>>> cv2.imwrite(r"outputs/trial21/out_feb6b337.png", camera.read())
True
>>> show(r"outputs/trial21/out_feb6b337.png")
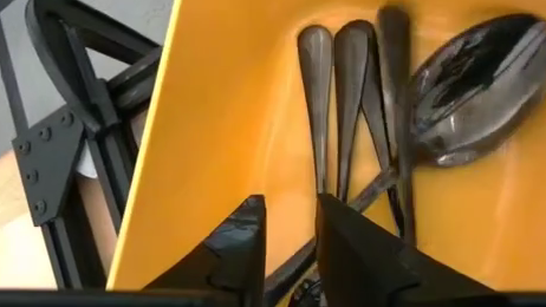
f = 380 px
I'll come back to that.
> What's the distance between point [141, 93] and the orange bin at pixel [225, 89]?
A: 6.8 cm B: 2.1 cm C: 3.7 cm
A
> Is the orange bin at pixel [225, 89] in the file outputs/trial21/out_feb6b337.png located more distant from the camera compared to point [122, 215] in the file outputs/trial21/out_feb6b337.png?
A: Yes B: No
B
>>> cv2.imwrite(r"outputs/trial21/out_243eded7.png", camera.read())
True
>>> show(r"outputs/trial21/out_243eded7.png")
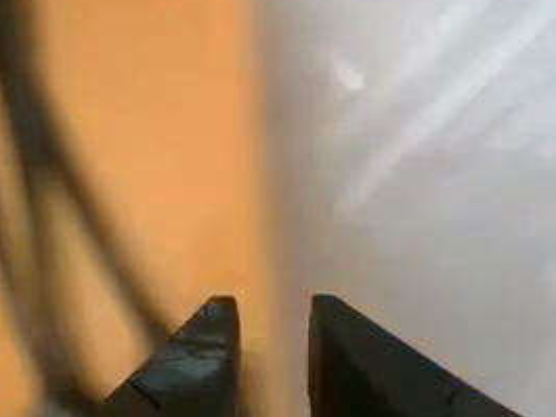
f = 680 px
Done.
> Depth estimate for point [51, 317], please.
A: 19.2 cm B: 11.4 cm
A
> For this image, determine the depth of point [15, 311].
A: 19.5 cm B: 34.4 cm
A
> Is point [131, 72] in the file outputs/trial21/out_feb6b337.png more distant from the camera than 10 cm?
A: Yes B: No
A
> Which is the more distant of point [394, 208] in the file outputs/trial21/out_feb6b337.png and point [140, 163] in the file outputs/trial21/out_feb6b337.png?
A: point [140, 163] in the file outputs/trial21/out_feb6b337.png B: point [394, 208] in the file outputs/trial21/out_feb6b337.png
B
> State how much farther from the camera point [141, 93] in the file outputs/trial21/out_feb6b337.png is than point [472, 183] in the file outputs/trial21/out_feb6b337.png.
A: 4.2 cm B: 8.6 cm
A
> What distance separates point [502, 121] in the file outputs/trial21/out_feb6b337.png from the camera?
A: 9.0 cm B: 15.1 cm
B
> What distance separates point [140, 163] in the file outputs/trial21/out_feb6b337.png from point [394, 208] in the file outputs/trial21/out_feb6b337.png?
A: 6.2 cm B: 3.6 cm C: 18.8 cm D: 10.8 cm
D
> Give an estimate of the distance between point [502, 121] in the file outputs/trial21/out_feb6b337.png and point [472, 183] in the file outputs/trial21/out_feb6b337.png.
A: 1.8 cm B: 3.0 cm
B
